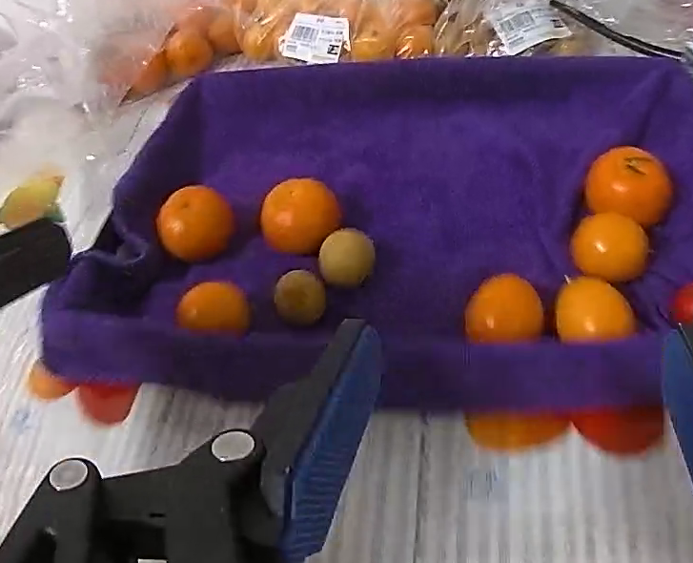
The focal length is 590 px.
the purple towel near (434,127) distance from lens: 34.9 centimetres
